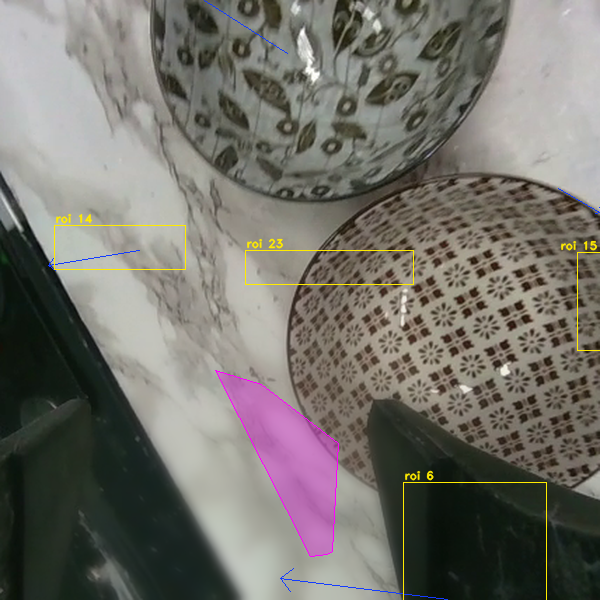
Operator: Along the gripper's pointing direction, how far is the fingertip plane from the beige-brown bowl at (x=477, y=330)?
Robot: 6.2 cm
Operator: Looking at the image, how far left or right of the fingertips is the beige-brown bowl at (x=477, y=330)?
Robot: right 9.8 cm
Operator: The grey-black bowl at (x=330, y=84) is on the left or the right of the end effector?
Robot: right
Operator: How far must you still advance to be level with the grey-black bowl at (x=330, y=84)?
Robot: 13.8 cm
